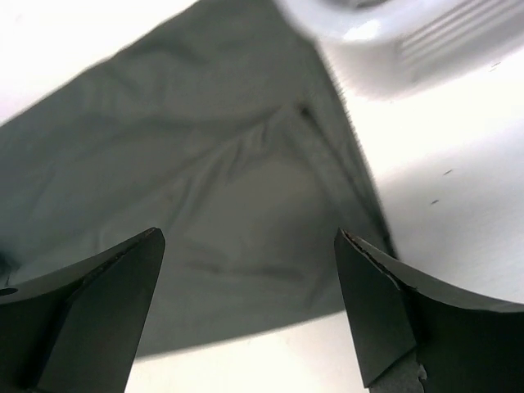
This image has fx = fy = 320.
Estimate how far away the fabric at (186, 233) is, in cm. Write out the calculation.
Actual size: about 28.1 cm
Edges: (122, 51), (223, 339)
Size in pixels = sqrt((223 - 122)^2 + (339 - 51)^2) = 305 px
Depth = focal length * actual size / size in pixels = 320 * 28.1 / 305 = 29.5 cm
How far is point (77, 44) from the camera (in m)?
0.30
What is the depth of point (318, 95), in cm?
23.8
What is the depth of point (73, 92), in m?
0.31
